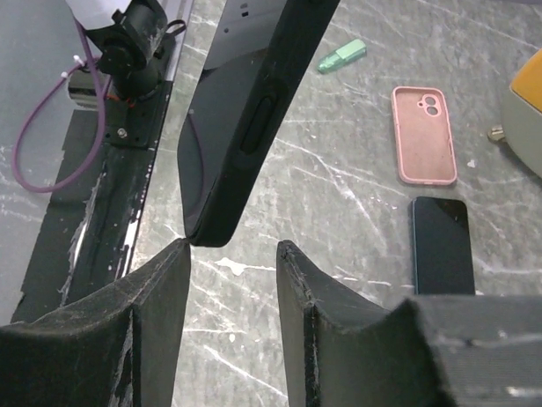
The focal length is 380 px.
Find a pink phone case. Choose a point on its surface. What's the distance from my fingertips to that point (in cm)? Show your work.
Where the fingertips would meet: pixel (233, 249), depth ≈ 14.9 cm
Pink phone case: pixel (418, 103), depth ≈ 55.8 cm
Forward = object depth - fingertip depth = 55.8 - 14.9 = 40.9 cm
Right of the fingertips ≈ 25.6 cm
Down from the fingertips ≈ -16.1 cm
Distance = sqrt(forward^2 + right^2 + down^2) = sqrt(40.9^2 + 25.6^2 + (-16.1)^2) = 50.9 cm
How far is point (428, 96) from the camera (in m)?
0.563
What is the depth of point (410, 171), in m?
0.516
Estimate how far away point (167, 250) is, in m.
0.130
